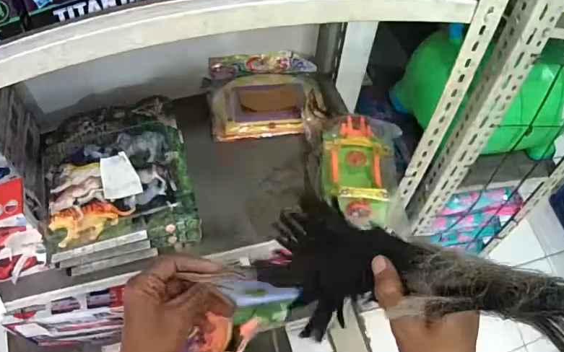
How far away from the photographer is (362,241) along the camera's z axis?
307 millimetres

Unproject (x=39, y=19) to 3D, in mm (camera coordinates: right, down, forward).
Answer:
(-186, -135, 302)

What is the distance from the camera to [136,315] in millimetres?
304

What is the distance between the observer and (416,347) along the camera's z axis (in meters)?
0.254

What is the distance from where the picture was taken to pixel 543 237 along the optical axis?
174.6cm

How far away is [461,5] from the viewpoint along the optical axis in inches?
15.75

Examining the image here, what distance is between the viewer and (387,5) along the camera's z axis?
38.3 centimetres

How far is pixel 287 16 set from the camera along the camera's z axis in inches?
14.28

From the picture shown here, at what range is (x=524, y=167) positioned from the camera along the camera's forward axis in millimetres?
979

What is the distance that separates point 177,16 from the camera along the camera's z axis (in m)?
0.335
